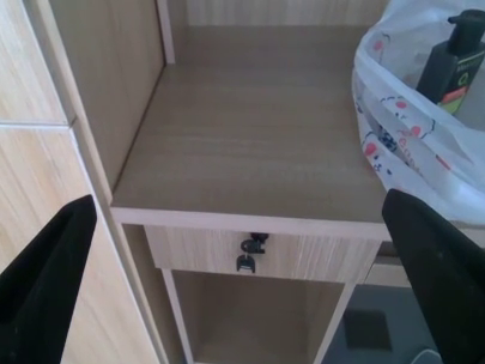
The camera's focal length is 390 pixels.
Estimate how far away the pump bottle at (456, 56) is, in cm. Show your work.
Physical size ~ 5.7 cm
Opposite edges: (434, 45), (478, 67)
Size in the image = sqrt((478 - 434)**2 + (67 - 45)**2) = 49 px
Distance = focal length * physical size / size in the image = 390 * 5.7 / 49 = 45.4 cm
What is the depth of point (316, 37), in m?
0.65
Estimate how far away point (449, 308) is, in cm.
9.4
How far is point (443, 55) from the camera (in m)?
0.44
